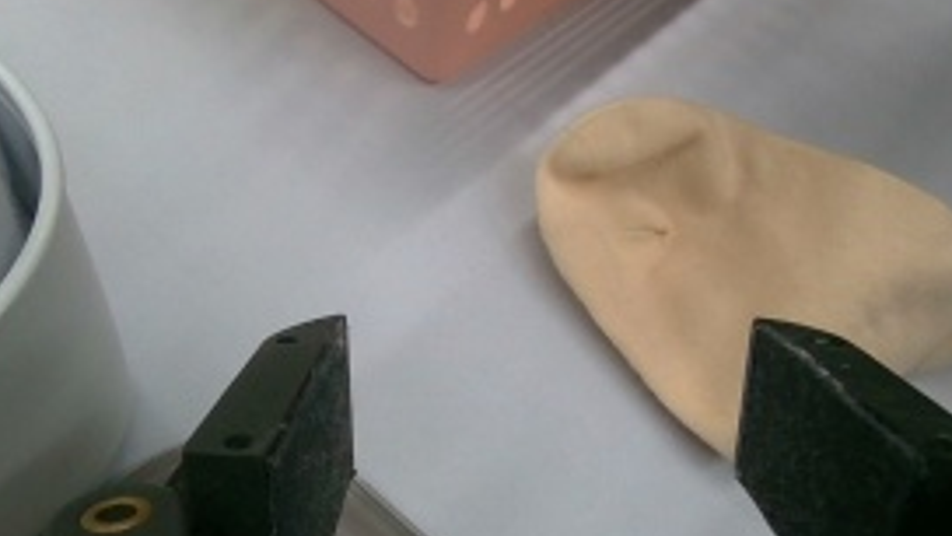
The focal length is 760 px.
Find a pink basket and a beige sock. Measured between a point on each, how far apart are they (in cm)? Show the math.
Pink basket: pixel (442, 1), depth ≈ 20.4 cm
Beige sock: pixel (715, 225), depth ≈ 21.0 cm
Gap in the image plane ≈ 9.6 cm
Depth gap = 21.0 − 20.4 = 0.6 cm
Total distance = √(gap in the image plane² + depth gap²) = √(9.6² + 0.6²) = 9.6 cm
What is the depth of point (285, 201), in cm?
20.5
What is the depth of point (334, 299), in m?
0.194
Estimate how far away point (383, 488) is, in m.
0.175
